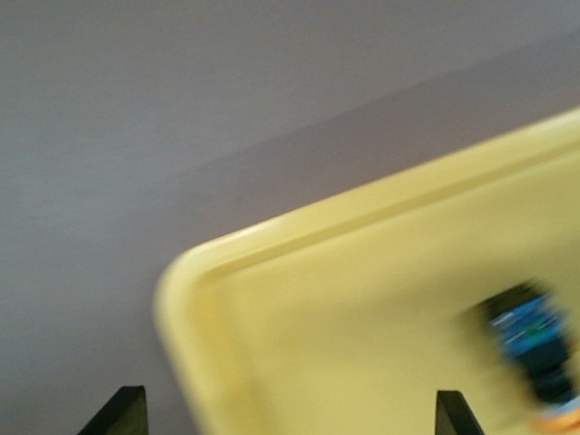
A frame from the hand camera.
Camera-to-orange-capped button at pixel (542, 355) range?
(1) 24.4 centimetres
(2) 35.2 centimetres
(1)
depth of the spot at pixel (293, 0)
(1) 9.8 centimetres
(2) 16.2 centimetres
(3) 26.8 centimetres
(3)
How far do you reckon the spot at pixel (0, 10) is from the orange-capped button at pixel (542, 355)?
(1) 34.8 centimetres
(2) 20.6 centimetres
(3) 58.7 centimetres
(1)
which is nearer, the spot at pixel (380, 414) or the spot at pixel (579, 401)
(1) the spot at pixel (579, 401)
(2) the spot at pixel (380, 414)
(1)
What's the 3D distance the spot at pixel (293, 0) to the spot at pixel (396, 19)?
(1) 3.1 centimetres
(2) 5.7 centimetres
(2)
